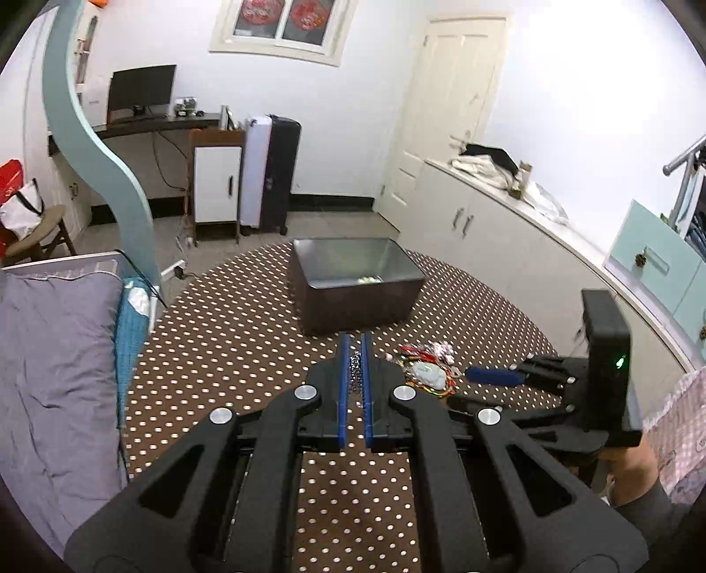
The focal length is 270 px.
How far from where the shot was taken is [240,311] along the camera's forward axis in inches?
11.37

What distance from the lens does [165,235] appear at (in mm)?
1525

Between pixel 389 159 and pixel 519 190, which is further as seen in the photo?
pixel 389 159

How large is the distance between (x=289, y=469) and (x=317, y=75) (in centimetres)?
232.9

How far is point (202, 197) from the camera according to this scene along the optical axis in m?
1.36

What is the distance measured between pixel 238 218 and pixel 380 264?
1.51 meters

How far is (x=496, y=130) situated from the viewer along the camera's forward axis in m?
1.39

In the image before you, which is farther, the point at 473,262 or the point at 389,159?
the point at 389,159

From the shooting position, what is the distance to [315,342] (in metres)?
0.28

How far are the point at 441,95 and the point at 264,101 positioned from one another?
1356 mm

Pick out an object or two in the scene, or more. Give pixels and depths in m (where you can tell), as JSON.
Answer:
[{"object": "bin", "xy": [358, 282], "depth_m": 0.273}, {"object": "silver chain", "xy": [354, 373]}]

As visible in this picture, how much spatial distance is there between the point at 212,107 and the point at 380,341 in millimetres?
2052

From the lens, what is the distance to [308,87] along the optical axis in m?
1.75

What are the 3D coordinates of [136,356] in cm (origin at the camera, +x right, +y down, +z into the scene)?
(-48.5, 18.4, 44.2)

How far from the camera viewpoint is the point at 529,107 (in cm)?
113.6

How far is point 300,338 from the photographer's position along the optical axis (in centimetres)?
28.1

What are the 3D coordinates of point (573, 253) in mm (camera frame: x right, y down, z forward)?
(780, -73, 745)
